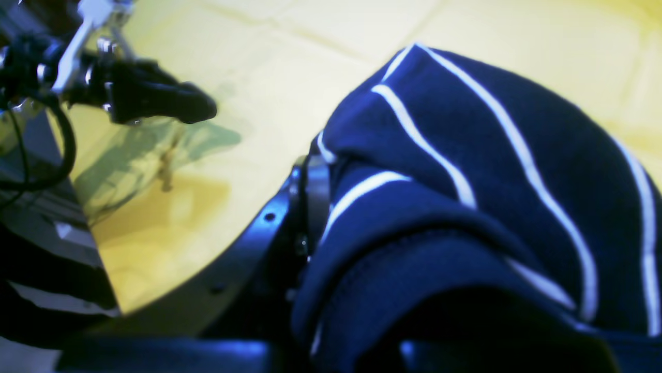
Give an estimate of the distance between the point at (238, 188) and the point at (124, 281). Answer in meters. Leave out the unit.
0.16
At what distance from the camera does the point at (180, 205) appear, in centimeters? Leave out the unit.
33
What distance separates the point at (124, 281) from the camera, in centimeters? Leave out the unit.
30
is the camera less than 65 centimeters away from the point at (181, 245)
yes
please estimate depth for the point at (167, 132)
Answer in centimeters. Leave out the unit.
39
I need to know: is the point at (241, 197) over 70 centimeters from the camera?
no
